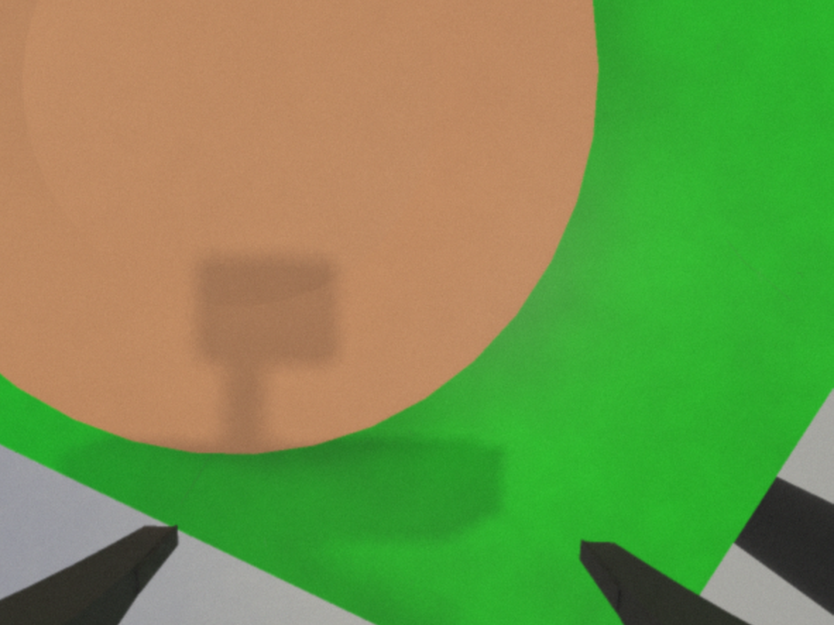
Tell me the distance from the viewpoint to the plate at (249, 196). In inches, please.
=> 6.6
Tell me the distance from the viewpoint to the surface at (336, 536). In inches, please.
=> 7.4
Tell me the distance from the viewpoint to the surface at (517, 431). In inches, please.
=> 7.2
